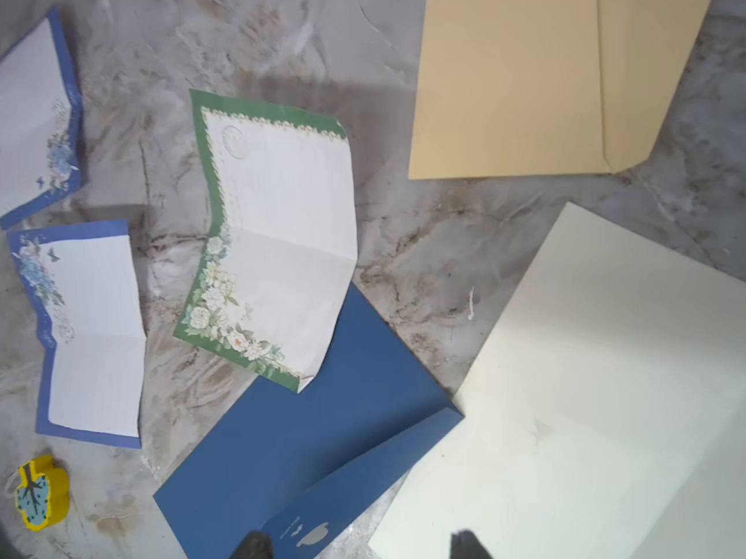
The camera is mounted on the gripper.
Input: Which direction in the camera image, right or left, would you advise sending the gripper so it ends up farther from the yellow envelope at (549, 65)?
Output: left
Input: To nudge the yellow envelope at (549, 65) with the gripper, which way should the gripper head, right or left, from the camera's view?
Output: right
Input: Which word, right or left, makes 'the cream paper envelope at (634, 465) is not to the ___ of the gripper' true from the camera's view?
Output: left
